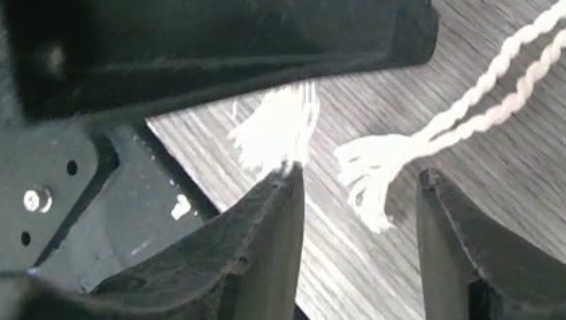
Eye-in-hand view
> how much deeper in the frame is pixel (47, 277) than pixel (543, 109)
10.6cm
> Range to pixel (376, 161)?
18.2cm
> I'd like the distance from the camera to pixel (188, 265).
8.7cm
> I want to know how far pixel (319, 206) is from the camera.
19.4cm
> So which is further, pixel (183, 95) or pixel (382, 162)?
pixel (382, 162)
> Taking depth into account, what's the distance between pixel (47, 277) and pixel (319, 206)?
13.0cm
